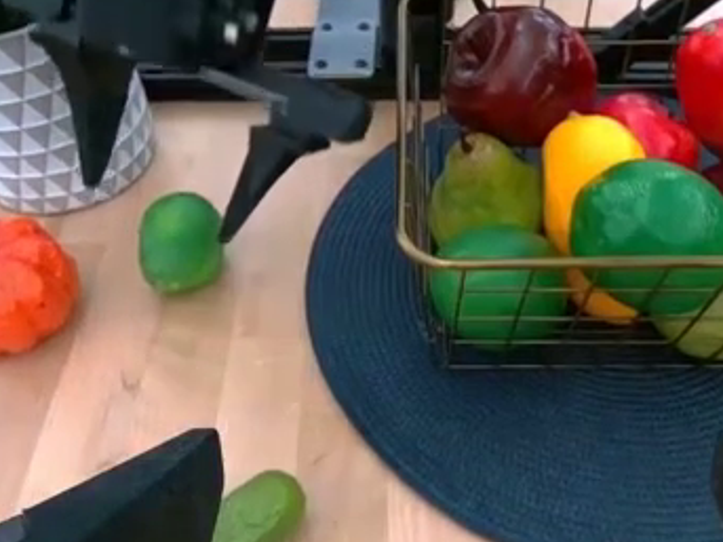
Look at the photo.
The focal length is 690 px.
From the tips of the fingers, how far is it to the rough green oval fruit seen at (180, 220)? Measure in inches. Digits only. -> 12.9
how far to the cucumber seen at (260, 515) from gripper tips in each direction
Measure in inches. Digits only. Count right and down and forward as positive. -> -2.9, +4.6, +6.5
